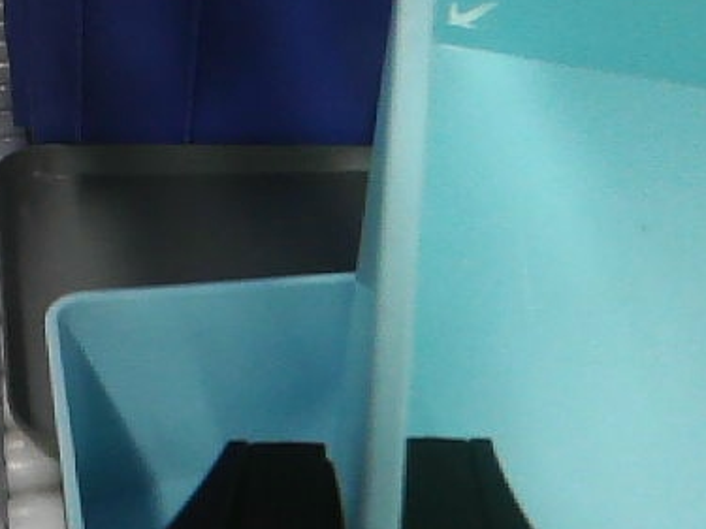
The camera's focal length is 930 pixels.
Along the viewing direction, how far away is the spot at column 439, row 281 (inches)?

About 8 in.

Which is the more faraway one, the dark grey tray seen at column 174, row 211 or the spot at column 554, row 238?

The more distant is the dark grey tray seen at column 174, row 211.

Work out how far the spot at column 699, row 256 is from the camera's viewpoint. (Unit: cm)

Depth: 22 cm.

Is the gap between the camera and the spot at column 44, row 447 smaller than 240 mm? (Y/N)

N

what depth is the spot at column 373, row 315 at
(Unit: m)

0.11 m or so.

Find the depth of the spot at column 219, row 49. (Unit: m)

Depth: 0.57 m.

